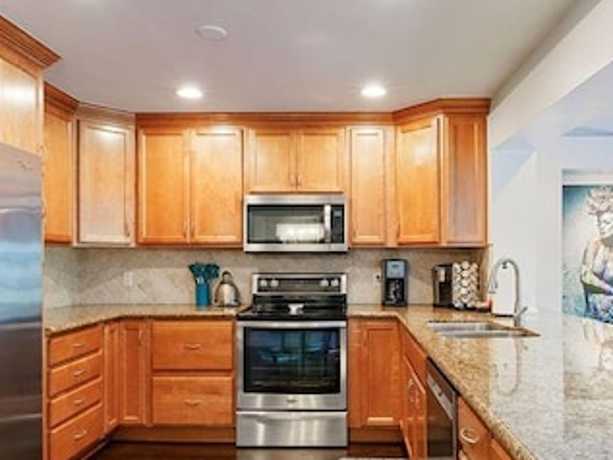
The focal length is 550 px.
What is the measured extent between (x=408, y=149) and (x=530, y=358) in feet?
7.56

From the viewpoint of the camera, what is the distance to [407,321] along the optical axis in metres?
3.09

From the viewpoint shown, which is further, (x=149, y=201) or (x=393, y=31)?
(x=149, y=201)

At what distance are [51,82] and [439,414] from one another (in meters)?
2.93

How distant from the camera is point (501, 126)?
3397mm

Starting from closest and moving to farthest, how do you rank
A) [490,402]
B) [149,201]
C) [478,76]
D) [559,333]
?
[490,402]
[559,333]
[478,76]
[149,201]

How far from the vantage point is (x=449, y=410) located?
171 centimetres

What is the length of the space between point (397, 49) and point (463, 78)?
650 mm

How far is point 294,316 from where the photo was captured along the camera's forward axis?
3665 mm

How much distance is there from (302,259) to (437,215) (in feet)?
3.65

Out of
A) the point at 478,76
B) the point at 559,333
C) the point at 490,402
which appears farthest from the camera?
the point at 478,76

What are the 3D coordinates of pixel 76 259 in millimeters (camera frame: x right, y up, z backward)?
(-1759, -241, -4314)

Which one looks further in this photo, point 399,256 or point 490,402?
point 399,256

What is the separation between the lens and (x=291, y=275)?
423 cm

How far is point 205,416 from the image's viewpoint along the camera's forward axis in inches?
144

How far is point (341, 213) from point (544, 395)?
263 cm

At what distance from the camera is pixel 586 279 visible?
5.56 meters

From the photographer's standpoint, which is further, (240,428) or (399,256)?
(399,256)

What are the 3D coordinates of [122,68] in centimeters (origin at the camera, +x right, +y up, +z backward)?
(-100, 88, -313)

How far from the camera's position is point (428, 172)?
380 centimetres

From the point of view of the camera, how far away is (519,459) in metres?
1.00

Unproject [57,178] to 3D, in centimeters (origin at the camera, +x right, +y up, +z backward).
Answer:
(-155, 31, -354)

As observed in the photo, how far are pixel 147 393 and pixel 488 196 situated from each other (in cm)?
263
